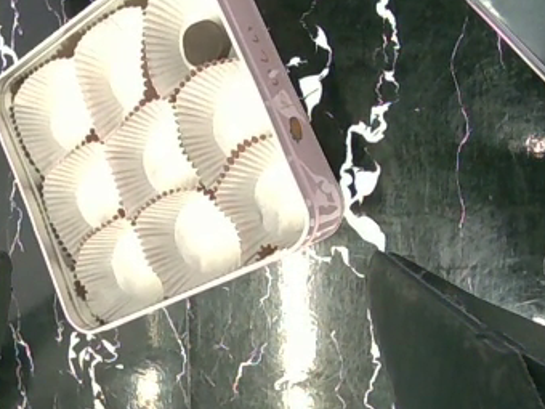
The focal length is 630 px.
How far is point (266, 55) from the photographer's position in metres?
0.354

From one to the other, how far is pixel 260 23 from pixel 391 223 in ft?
0.450

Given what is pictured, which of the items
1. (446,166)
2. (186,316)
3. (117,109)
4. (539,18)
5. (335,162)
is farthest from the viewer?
(186,316)

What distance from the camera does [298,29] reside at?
37.2cm

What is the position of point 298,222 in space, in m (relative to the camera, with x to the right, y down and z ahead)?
(0.014, 0.010, 0.374)

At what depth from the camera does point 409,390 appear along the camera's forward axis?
12.7cm

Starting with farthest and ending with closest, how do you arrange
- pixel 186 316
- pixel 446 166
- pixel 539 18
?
pixel 186 316 > pixel 446 166 > pixel 539 18

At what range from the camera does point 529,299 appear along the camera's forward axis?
340 millimetres

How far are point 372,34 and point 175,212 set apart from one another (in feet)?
0.512

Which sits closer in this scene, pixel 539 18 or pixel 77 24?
pixel 539 18

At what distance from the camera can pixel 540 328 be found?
103 millimetres

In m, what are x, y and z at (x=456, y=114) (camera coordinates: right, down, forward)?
(0.096, -0.048, 0.343)

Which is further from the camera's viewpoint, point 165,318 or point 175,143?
point 165,318

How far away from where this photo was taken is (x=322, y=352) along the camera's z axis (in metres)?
0.388

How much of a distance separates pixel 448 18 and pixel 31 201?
0.910 feet

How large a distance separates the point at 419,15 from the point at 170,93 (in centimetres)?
14.7

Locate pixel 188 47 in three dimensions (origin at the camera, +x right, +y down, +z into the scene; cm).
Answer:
(-5.2, -9.6, 37.9)

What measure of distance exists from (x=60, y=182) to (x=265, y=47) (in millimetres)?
167

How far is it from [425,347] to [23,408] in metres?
0.467

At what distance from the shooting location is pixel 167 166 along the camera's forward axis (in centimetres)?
38.6

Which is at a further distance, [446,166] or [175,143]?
[175,143]

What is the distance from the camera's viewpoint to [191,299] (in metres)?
0.422

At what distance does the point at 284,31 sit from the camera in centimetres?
37.5
